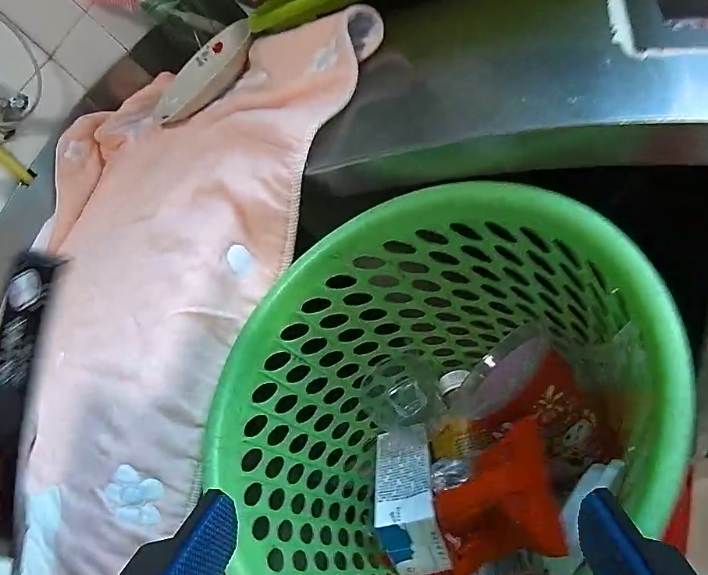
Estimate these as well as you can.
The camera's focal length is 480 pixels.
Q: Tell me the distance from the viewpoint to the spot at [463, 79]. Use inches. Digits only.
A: 11.5
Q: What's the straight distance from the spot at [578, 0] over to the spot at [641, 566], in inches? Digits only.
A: 14.4
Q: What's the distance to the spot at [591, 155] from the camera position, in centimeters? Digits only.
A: 22.9
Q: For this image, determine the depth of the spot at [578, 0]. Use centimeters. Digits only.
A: 28.6
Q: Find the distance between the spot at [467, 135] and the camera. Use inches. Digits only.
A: 10.2
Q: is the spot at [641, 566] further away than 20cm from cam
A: No.
